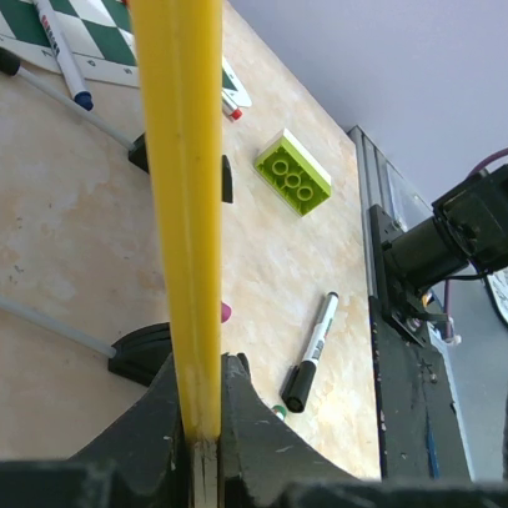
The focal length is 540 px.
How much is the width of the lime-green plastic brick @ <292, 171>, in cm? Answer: 4.2 cm
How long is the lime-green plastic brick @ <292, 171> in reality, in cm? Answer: 6.9 cm
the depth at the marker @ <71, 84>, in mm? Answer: 315 mm
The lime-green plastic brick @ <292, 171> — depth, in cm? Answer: 46.6 cm
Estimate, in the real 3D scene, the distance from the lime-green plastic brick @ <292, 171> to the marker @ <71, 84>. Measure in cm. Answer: 21.7 cm
